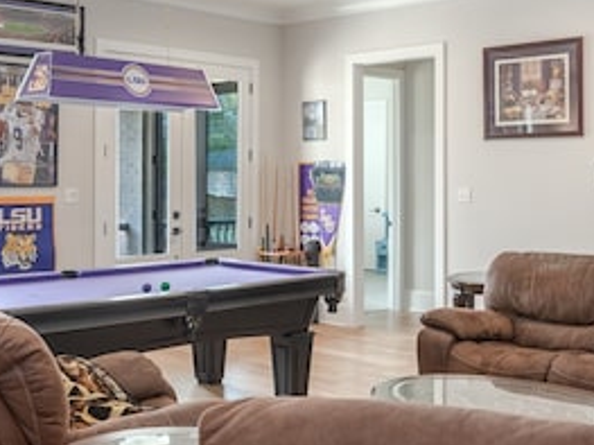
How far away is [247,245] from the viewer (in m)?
7.79

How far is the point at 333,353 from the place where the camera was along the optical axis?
6456 mm

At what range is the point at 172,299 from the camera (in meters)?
4.08

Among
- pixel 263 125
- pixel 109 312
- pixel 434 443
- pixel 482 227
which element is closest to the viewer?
pixel 434 443

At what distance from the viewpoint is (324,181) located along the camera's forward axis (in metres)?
7.74

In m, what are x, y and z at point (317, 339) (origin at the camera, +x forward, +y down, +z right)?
(6.93, 0.92, 0.17)

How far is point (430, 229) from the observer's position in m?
8.43

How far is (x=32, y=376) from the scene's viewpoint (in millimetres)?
2475

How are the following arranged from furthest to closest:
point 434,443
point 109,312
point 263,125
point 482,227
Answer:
point 263,125 → point 482,227 → point 109,312 → point 434,443

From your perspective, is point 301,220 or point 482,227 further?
point 301,220

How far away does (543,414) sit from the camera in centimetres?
316

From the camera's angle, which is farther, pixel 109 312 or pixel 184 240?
pixel 184 240

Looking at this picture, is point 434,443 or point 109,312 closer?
point 434,443

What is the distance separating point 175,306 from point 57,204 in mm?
2795

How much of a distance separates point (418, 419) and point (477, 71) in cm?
560

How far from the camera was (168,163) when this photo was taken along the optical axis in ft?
23.8

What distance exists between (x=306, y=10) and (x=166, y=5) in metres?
1.36

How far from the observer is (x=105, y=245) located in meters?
6.84

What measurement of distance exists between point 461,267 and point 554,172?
3.56ft

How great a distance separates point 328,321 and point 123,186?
2.16 m

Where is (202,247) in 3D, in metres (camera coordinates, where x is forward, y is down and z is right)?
(7.51, 0.20, -0.82)

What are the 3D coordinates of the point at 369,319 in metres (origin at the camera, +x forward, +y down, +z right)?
(7.92, 0.87, 0.66)

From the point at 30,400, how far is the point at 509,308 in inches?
120
